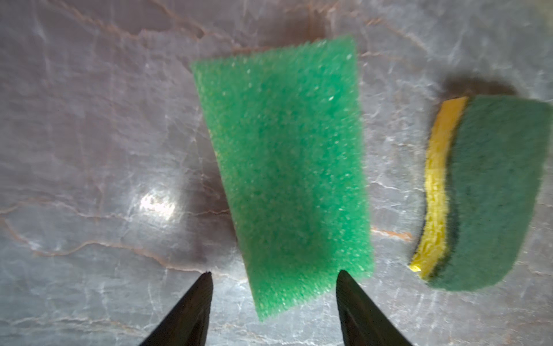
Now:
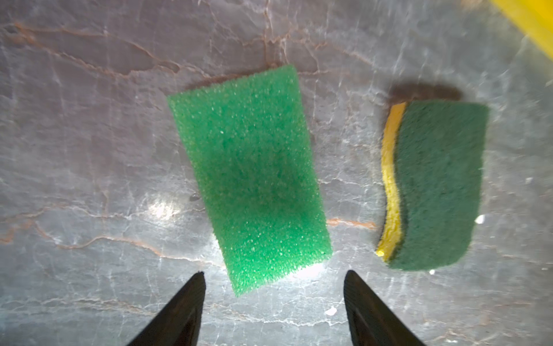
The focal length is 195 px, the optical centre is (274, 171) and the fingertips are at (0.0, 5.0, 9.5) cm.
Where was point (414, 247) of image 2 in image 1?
[462, 265]
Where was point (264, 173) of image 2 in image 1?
[305, 172]
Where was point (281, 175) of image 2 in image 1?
[325, 176]
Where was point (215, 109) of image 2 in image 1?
[253, 86]
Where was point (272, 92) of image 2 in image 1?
[324, 70]
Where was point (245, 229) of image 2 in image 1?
[276, 238]
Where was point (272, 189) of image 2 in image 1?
[313, 192]
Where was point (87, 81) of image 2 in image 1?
[82, 39]
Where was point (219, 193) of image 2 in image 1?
[250, 195]
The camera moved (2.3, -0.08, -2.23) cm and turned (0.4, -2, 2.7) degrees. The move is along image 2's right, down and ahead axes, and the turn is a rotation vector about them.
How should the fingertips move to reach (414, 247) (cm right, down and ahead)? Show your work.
Match in image 1: (462, 265)
Lens distortion: small
With the camera's turn undone = (462, 265) rotated by (-0.4, 2, -2.7) degrees = (481, 261)
Shift in x = 481 - 414 = 67 px
Pixels from centre = 481 - 274 = 207 px
Depth = (focal length * move right - pixels from centre * move ahead) / shift = (195 * 2.3 - 207 * (-2.23)) / 67 = (448.5 - (-461.61)) / 67 = 910.11 / 67 = 13.6 cm
Right of the camera ~ 9.8 cm
Down from the camera ~ 5.0 cm
Offset = (right, down, depth) - fingertips = (9.8, 5.0, 13.6) - (0.0, 5.0, 9.5) = (9.8, 0.0, 4.1) cm
Between the fingers? no
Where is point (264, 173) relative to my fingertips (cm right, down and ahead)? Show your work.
Match in image 1: (305, 172)
Lens distortion: small
With the camera's turn undone = (305, 172) rotated by (-0.4, 2, -2.7) degrees = (312, 172)
Shift in x = 312 - 264 = 48 px
Pixels from centre = 312 - 274 = 38 px
Depth = (focal length * move right - pixels from centre * move ahead) / shift = (195 * 2.3 - 38 * (-2.23)) / 48 = (448.5 - (-84.74)) / 48 = 533.24 / 48 = 11.1 cm
Right of the camera = (x - centre x) * depth / focal length = (264 - 274) * 11.1 / 195 = -0.6 cm
Down from the camera = (y - centre y) * depth / focal length = (173 - 171) * 11.1 / 195 = 0.1 cm
Offset = (right, down, depth) - fingertips = (-0.6, 0.1, 11.1) - (0.0, 5.0, 9.5) = (-0.6, -4.9, 1.6) cm
Between the fingers? no
